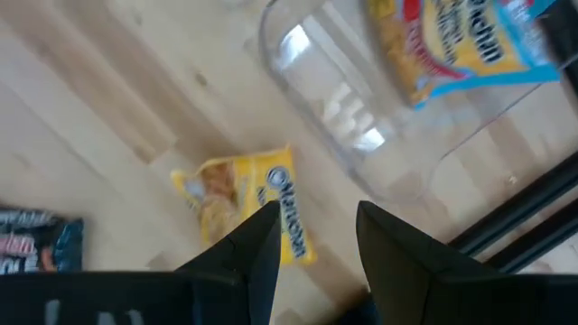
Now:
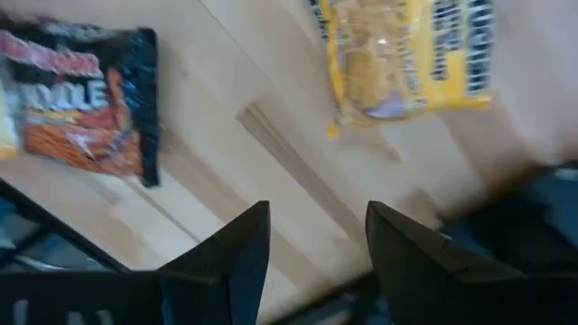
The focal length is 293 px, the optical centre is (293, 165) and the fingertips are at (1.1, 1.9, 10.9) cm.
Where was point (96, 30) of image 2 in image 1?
[36, 215]
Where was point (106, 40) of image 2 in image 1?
[42, 226]
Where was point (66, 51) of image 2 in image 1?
[10, 236]
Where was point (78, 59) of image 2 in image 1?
[18, 241]
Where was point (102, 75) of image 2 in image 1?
[36, 251]
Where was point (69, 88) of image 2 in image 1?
[10, 262]
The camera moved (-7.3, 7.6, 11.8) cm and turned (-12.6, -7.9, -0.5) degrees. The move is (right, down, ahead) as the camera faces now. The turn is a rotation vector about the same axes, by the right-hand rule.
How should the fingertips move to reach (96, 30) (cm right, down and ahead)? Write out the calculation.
Same point in image 1: (36, 215)
Lens distortion: small
With the camera's turn undone = (36, 215) rotated by (12.6, 7.9, 0.5) degrees = (102, 146)
Disparity in y = 146 - 30 = 116 px
Pixels from centre = 146 - 165 = -19 px
Depth = (focal length × move down - pixels from centre × move ahead) / disparity = (293 × 7.6 - (-19) × 11.8) / 116 = (2226.8 - (-224.2)) / 116 = 2451 / 116 = 21.1 cm
Right of the camera ≈ -14.5 cm
Down from the camera ≈ -9.9 cm
From the fingertips = (right, down, depth) - fingertips = (-14.5, -9.9, 21.1) - (1.1, 1.9, 10.9) = (-15.6, -11.8, 10.2) cm
Between the fingers? no
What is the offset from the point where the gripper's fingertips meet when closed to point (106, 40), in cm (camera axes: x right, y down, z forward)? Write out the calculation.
Same point in image 1: (42, 226)
Lens distortion: small
With the camera's turn undone = (42, 226) rotated by (12.6, 7.9, 0.5) degrees = (109, 156)
Disparity in y = 156 - 40 = 116 px
Pixels from centre = 156 - 165 = -9 px
Depth = (focal length × move down - pixels from centre × move ahead) / disparity = (293 × 7.6 - (-9) × 11.8) / 116 = (2226.8 - (-106.2)) / 116 = 2333 / 116 = 20.1 cm
Right of the camera ≈ -13.1 cm
Down from the camera ≈ -8.8 cm
From the fingertips = (right, down, depth) - fingertips = (-13.1, -8.8, 20.1) - (1.1, 1.9, 10.9) = (-14.2, -10.7, 9.2) cm
Between the fingers? no
